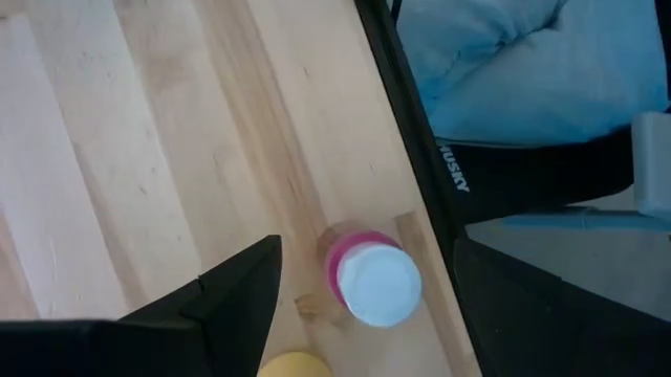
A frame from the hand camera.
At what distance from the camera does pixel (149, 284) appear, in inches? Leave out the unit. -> 7.6
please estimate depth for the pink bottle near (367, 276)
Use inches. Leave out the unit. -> 4.4
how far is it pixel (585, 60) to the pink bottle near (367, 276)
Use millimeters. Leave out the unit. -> 444
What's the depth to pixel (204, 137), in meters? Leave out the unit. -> 0.201
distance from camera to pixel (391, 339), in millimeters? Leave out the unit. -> 211
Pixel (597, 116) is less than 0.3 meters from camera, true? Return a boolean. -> False
